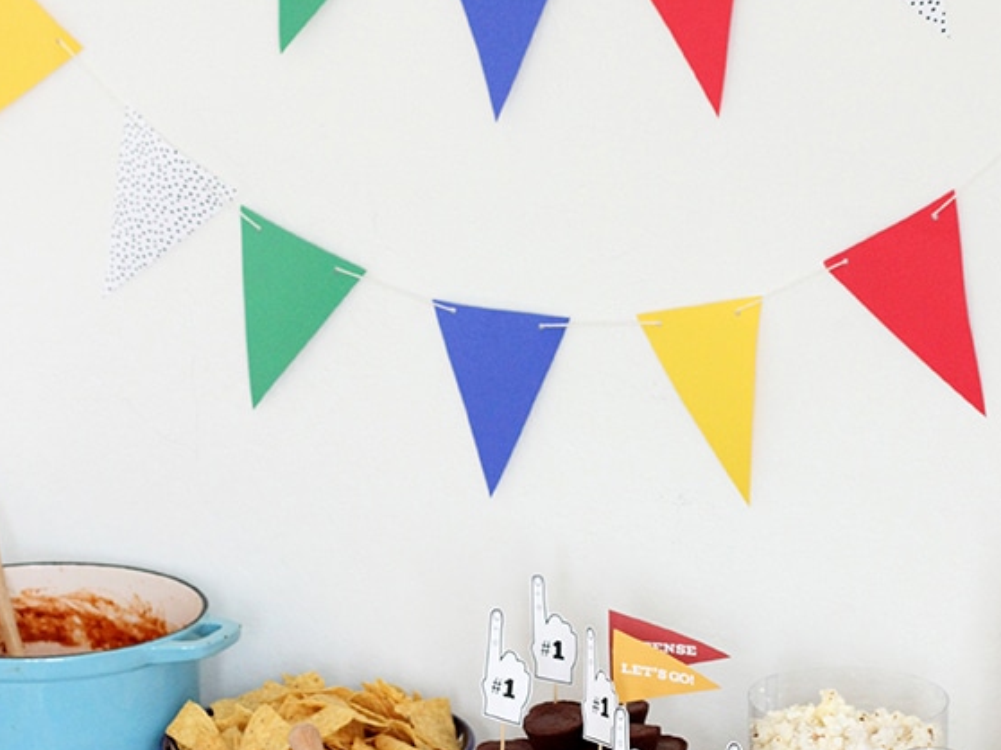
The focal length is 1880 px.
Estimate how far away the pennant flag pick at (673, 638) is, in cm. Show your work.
Edges: (608, 613), (725, 659)
True span ~ 10.2 cm
Span in the image = sqrt((725 - 608)**2 + (659 - 613)**2) = 126 px
Distance from the camera = focal length * true span / span in the image = 1880 * 10.2 / 126 = 152.2 cm
